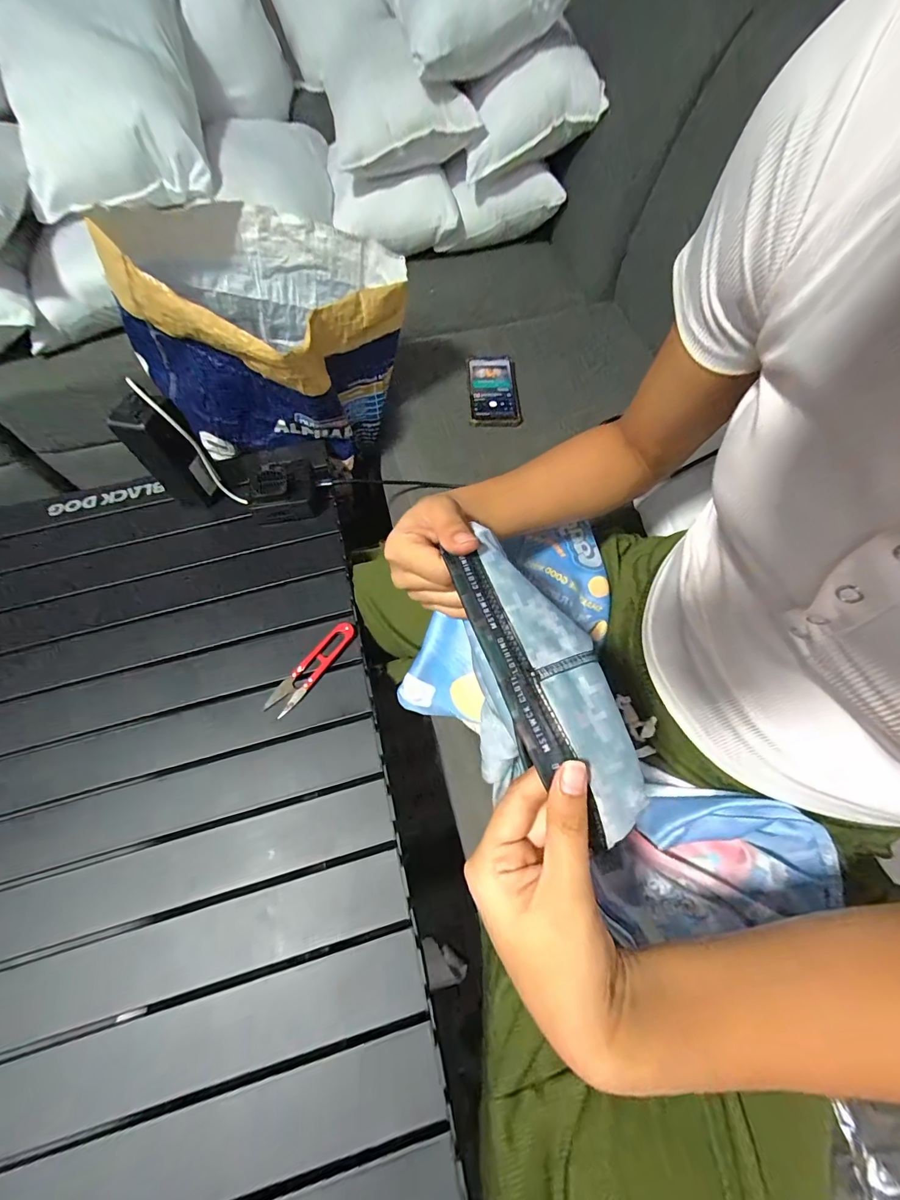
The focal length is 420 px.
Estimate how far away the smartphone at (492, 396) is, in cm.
69.7
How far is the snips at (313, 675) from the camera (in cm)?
44.7
